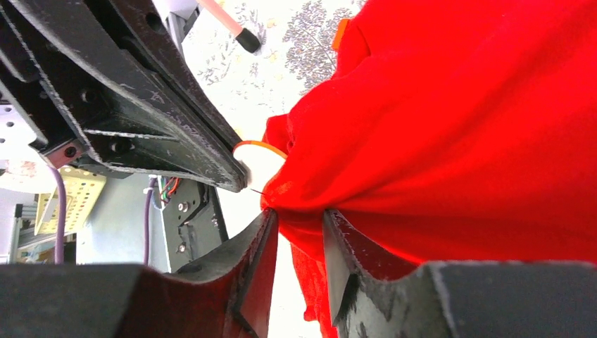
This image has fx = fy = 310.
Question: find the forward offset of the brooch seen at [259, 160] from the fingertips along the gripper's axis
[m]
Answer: 0.009 meters.

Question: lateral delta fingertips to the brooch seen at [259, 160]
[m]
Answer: 0.018 meters left.

